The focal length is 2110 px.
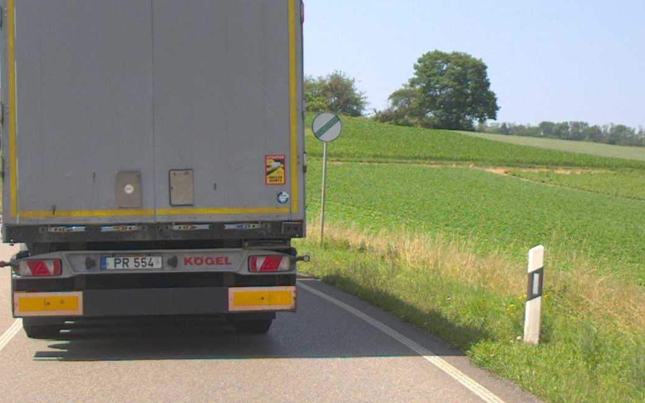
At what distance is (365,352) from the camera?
18.3 metres

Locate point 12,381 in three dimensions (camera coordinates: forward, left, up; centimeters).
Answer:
(1598, 236, -136)

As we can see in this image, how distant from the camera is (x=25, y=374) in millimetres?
16568

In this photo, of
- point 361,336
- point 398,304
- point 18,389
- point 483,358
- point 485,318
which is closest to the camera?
point 18,389

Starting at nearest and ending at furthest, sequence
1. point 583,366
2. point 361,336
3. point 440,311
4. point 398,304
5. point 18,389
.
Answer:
point 18,389
point 583,366
point 361,336
point 440,311
point 398,304

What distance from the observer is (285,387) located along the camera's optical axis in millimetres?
15571

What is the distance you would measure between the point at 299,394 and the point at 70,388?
1732 mm

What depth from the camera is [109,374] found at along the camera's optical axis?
16.6 metres

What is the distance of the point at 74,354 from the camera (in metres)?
18.2

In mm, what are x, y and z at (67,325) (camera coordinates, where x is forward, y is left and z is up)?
(19236, 2326, -1122)

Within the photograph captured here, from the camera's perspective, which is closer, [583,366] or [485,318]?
[583,366]

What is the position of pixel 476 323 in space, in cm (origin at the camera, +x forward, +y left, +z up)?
(2115, -154, -121)

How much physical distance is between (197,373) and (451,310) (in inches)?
233

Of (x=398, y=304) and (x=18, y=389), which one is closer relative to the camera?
(x=18, y=389)

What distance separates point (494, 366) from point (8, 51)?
4647 mm

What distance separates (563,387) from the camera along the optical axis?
1489 cm

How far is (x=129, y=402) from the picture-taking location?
1447 cm

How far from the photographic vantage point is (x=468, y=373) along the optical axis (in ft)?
54.5

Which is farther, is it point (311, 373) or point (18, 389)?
point (311, 373)

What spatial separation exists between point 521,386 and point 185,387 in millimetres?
2485

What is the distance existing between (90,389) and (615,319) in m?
6.65

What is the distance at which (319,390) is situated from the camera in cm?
1530

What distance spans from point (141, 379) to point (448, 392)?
2510mm
